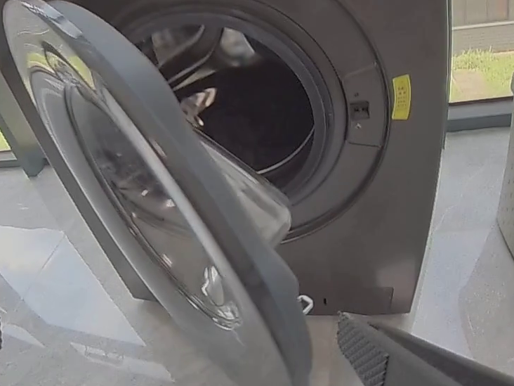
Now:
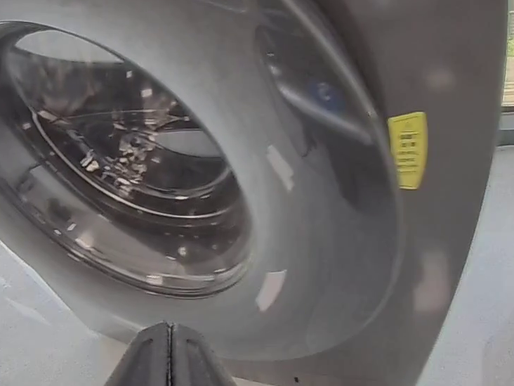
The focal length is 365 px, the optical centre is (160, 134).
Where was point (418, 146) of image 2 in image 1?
[407, 94]
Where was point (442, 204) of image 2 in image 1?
[421, 129]
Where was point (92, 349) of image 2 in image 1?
[138, 317]
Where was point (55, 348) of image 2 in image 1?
[101, 322]
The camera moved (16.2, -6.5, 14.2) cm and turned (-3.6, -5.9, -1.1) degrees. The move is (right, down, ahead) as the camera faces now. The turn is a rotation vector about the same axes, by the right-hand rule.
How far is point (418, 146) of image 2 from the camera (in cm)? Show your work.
In image 1: (407, 94)
Lens distortion: too large to triangulate
Depth ≈ 17.3 cm
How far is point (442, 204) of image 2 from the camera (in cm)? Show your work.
In image 1: (421, 129)
Lens distortion: too large to triangulate
Depth ≈ 18.5 cm
